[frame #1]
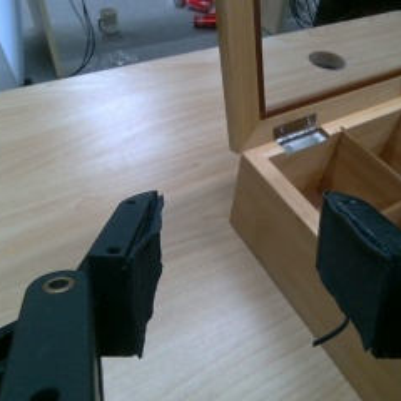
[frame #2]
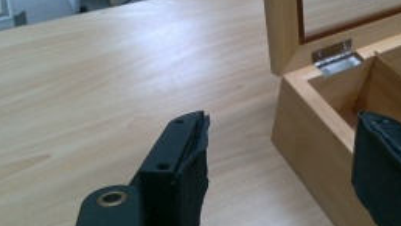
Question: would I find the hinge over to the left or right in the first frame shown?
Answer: Right

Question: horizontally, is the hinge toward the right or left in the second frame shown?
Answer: Right

